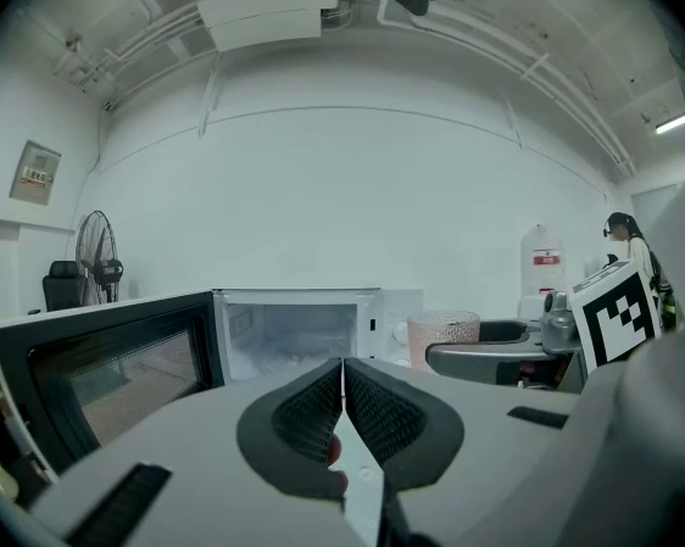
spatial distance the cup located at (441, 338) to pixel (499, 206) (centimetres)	148.0
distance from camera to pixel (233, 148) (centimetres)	94.8
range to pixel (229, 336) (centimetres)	35.7
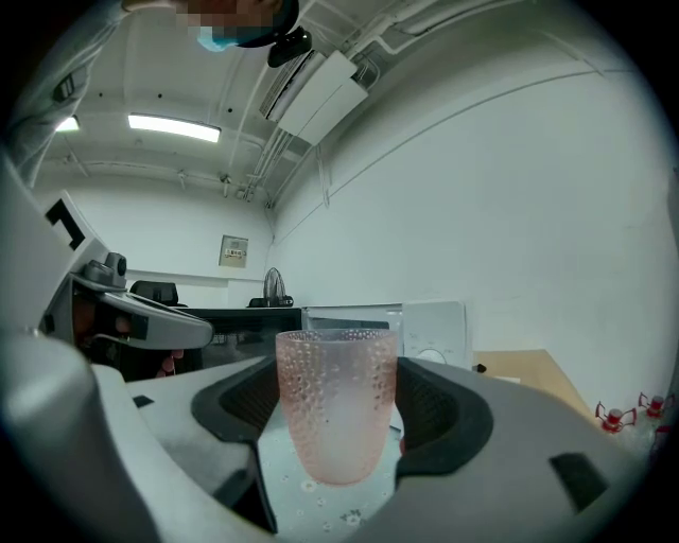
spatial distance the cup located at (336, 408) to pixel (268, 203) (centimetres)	340.5
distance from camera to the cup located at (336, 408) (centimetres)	5.8
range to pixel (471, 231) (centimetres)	64.6
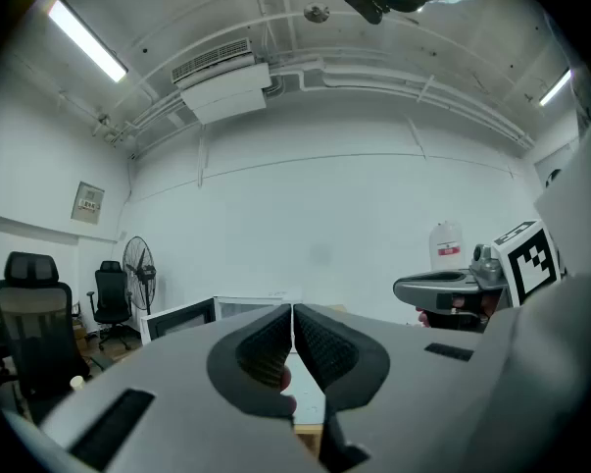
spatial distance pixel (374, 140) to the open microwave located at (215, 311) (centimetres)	206.1
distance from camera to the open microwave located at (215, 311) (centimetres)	60.8
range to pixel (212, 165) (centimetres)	150.5
